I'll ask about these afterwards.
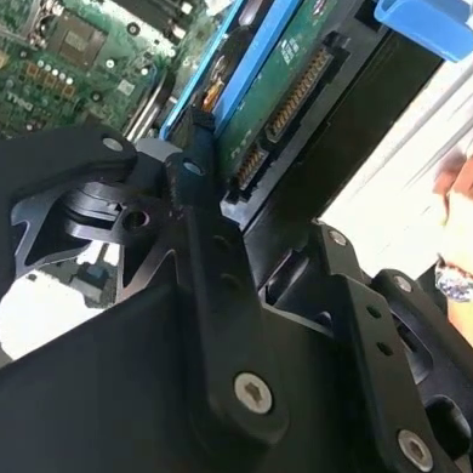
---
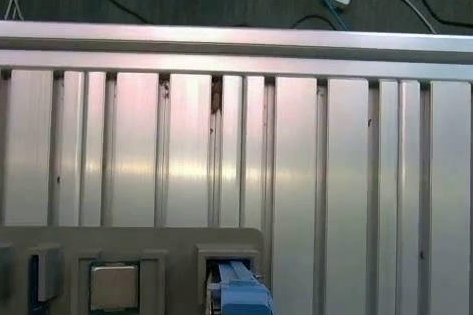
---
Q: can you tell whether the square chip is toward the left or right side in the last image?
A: Left
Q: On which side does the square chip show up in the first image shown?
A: Left
